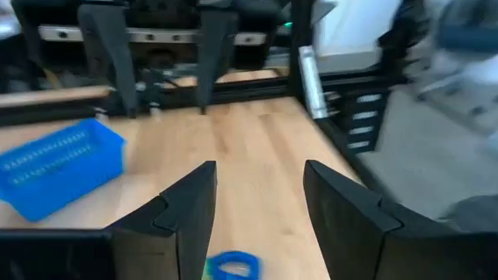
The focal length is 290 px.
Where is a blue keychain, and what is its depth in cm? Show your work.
Location: (229, 257)
Opposite edges: (211, 265), (259, 265)
Span in pixels = 259 − 211 = 48 px
Physical span ≈ 5.0 cm
Depth = focal length × physical span ÷ span in pixels = 290 × 5.0 ÷ 48 = 30.2 cm
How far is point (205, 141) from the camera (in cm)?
50.6
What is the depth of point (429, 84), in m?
2.693
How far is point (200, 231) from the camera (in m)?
0.074
